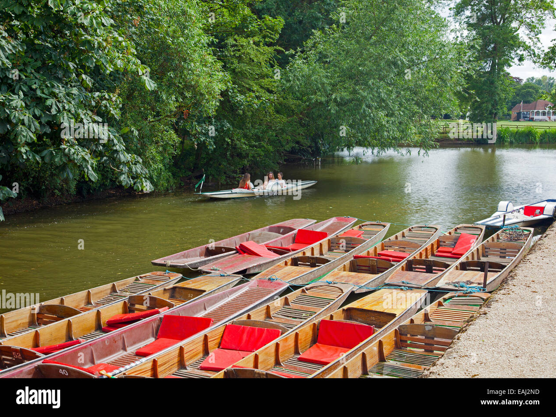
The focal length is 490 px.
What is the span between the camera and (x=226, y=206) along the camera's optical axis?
18765mm

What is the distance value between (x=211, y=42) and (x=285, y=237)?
14.7 metres

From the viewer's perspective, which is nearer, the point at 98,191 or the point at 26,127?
the point at 26,127

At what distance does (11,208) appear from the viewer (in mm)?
16996

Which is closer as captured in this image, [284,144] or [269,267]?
[269,267]

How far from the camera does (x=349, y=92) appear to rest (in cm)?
2094

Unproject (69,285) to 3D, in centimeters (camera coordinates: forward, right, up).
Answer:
(990, -423, -157)

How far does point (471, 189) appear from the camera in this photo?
2168cm

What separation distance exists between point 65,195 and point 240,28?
38.4 feet

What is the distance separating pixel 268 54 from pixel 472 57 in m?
9.81

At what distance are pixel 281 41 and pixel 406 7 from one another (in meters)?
9.54

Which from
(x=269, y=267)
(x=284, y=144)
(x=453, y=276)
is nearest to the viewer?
(x=453, y=276)

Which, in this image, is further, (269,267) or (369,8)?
(369,8)

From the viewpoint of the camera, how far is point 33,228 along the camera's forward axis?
14.8 metres

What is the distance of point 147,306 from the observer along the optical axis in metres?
7.75

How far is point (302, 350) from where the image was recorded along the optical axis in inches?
251

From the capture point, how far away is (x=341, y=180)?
25.7m

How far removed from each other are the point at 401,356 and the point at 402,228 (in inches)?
363

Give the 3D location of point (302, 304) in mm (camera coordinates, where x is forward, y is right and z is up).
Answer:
(8008, 409, -1574)

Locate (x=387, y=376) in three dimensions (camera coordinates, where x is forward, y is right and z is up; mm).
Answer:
(5645, 1264, -1944)

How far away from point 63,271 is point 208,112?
9.74 meters

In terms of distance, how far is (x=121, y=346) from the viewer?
21.3 ft
